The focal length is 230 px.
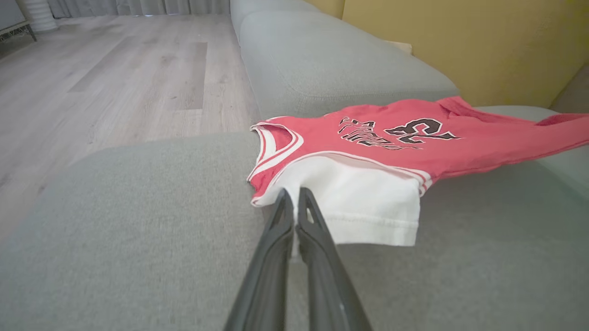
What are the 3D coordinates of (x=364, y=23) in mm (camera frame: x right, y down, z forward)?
(373, -806, 1165)

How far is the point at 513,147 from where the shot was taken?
0.227 metres

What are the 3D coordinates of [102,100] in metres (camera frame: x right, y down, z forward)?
(-0.984, -0.387, 1.118)

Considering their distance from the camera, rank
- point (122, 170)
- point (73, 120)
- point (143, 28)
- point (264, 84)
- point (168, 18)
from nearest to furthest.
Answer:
1. point (122, 170)
2. point (264, 84)
3. point (73, 120)
4. point (143, 28)
5. point (168, 18)

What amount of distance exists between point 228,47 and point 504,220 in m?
2.132

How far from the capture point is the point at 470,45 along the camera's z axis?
0.666m

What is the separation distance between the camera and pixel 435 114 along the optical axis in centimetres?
36.7

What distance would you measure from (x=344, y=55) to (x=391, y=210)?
0.665 meters

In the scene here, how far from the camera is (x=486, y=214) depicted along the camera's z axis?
238 mm

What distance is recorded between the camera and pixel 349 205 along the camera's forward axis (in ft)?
0.449

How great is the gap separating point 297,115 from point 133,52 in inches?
71.93

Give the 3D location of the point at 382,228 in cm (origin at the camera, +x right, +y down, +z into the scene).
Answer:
(5.4, 3.2, 13.6)

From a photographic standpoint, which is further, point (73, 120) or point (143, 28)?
point (143, 28)

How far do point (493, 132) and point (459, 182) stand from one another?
0.082 metres

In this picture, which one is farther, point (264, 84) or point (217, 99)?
point (217, 99)

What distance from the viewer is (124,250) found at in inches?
7.76

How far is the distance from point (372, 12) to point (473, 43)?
0.629 meters

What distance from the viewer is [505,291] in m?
0.183

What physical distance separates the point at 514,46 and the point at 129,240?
3.000ft

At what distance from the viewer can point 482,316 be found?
0.169 meters

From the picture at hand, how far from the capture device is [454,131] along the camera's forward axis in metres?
0.314

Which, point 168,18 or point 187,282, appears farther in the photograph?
point 168,18

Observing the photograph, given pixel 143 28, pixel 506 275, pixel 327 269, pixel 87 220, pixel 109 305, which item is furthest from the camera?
pixel 143 28
